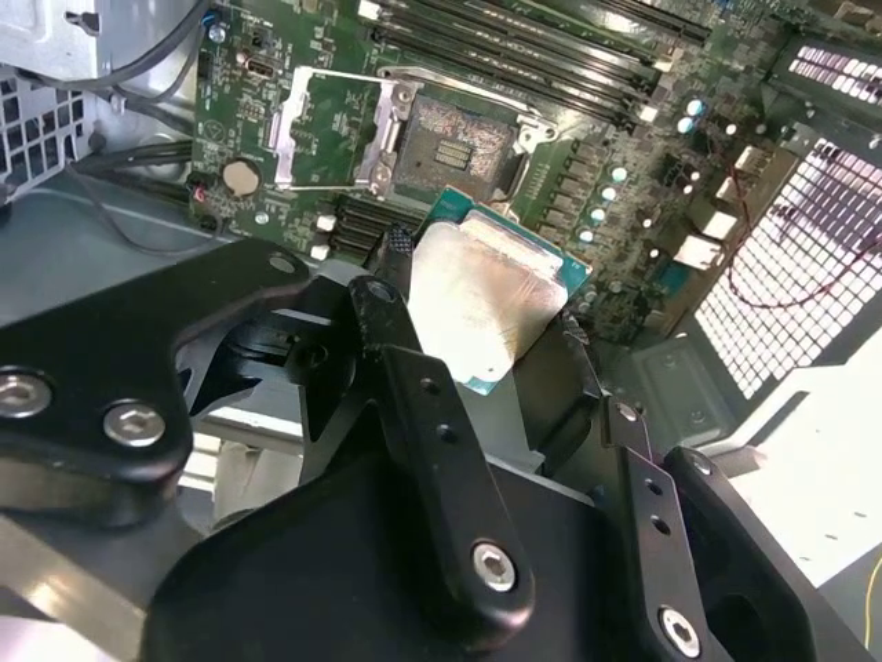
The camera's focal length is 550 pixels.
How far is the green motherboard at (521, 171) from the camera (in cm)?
31.5
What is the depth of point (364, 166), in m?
0.31
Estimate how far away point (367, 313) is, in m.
0.10
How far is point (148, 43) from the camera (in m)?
0.29
